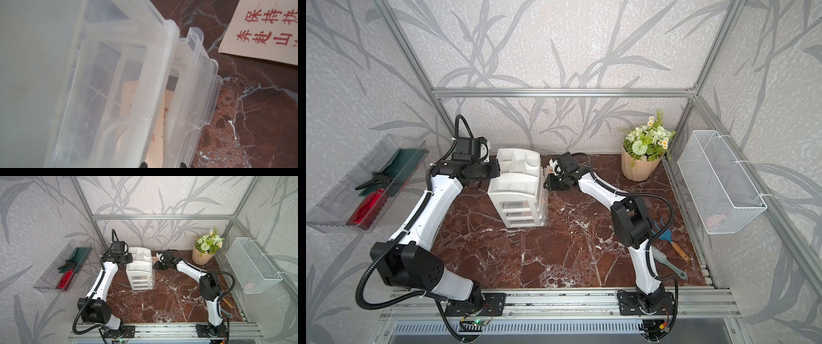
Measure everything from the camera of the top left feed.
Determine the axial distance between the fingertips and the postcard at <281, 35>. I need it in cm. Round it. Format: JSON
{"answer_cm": 12}

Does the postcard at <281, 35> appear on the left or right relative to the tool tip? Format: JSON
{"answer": "right"}

